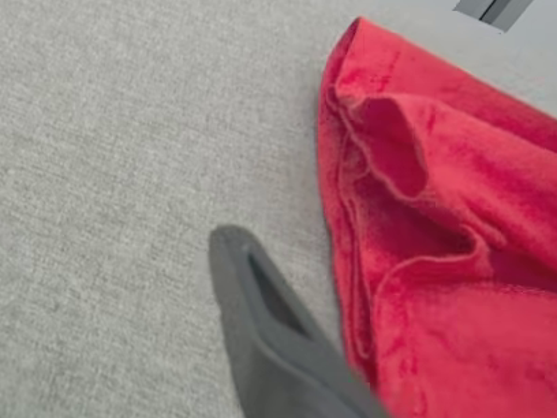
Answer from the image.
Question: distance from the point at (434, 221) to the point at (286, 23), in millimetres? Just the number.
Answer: 140

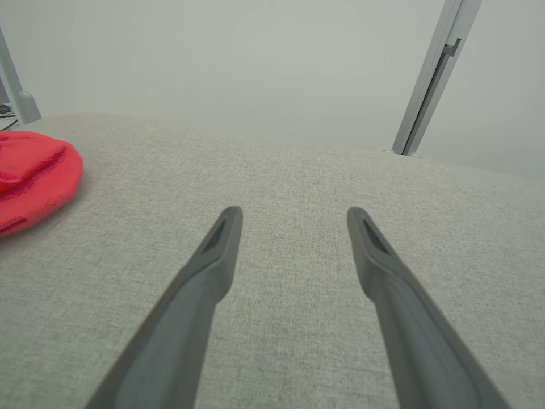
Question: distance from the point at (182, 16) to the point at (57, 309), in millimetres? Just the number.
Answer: 615

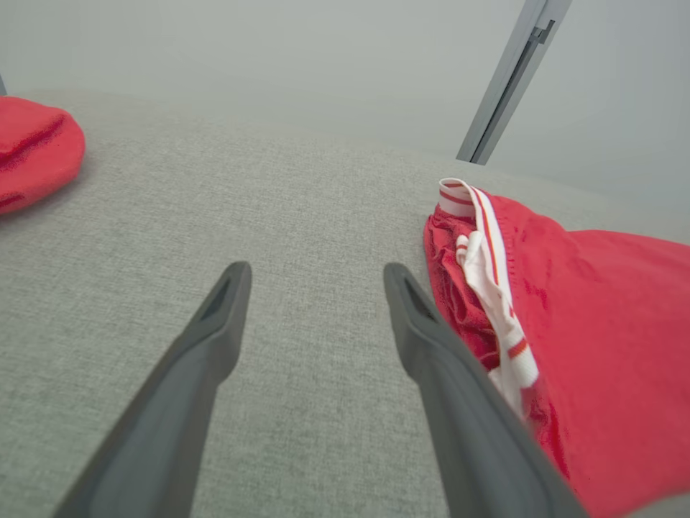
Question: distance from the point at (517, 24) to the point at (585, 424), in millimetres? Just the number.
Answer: 617

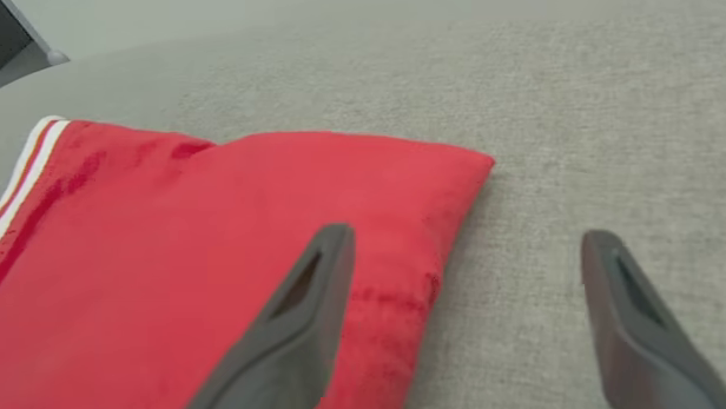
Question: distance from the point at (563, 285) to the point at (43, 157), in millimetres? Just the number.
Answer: 222

